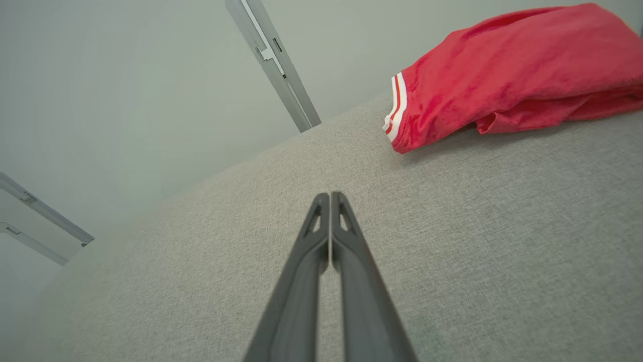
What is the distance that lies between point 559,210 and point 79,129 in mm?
1050

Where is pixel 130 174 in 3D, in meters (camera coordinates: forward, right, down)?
(0.812, -0.637, -0.027)

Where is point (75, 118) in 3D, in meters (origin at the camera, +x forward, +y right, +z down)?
(0.685, -0.713, -0.184)

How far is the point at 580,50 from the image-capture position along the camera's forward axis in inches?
7.43

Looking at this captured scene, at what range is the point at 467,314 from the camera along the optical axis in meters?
0.149

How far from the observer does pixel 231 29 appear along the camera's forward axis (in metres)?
0.597

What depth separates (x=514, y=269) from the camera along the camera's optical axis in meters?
0.154

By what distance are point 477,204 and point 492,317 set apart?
82mm

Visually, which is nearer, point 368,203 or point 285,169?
point 368,203

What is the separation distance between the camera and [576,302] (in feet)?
0.429

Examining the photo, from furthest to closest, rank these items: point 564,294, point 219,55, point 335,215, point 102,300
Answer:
point 219,55 > point 102,300 > point 564,294 > point 335,215

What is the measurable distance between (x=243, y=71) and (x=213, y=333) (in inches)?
24.69

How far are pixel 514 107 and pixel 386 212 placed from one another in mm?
140

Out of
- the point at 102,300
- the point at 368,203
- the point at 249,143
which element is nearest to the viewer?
the point at 368,203

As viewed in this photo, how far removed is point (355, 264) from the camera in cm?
7.0

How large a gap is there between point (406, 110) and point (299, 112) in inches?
21.02

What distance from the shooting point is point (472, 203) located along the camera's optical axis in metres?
0.195

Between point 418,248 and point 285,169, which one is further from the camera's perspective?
point 285,169

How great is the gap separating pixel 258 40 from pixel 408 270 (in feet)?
2.121

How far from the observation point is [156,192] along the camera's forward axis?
866 mm

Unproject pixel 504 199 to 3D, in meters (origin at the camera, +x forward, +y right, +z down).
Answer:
(0.187, 0.139, 0.013)

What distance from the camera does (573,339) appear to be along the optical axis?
122 millimetres

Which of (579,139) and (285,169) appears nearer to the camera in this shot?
(579,139)
